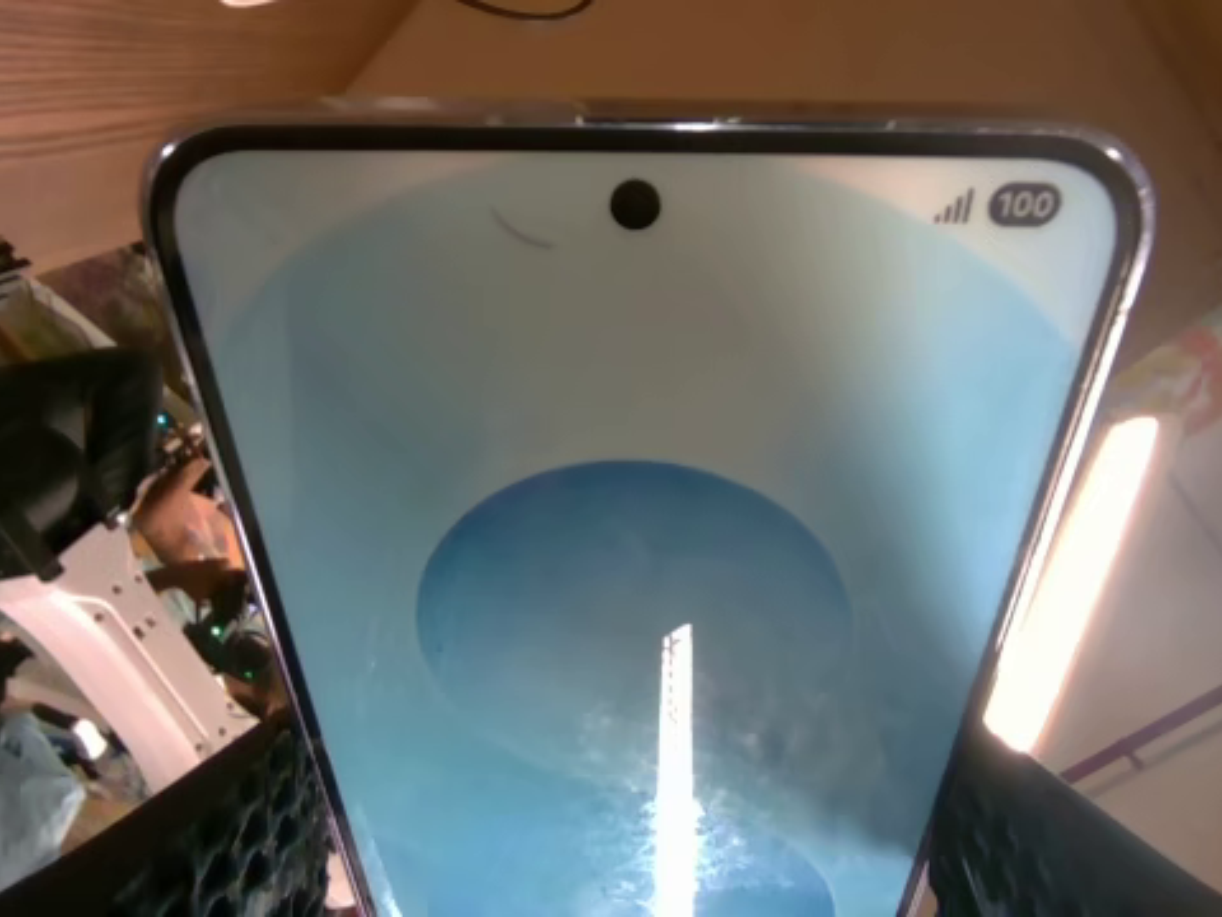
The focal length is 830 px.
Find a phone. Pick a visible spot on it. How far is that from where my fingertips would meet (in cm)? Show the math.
Where the fingertips would meet: pixel (624, 754), depth ≈ 9.5 cm
Phone: pixel (645, 378), depth ≈ 6.7 cm
Forward = object depth - fingertip depth = 6.7 - 9.5 = -2.8 cm
Right of the fingertips ≈ 0.2 cm
Down from the fingertips ≈ -4.0 cm
Distance = √(forward² + right² + down²) = √((-2.8)² + 0.2² + (-4.0)²) = 4.9 cm
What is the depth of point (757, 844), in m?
0.093
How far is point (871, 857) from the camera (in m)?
0.093
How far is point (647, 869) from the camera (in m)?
0.096
